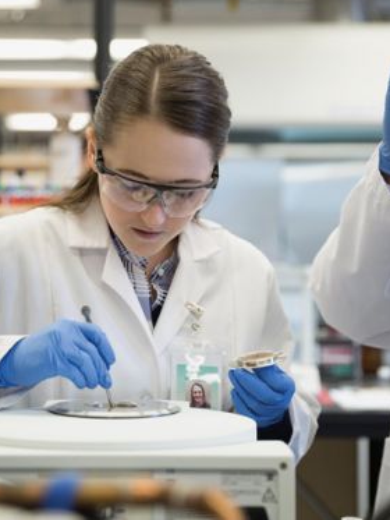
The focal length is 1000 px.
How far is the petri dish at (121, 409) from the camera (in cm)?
140.0
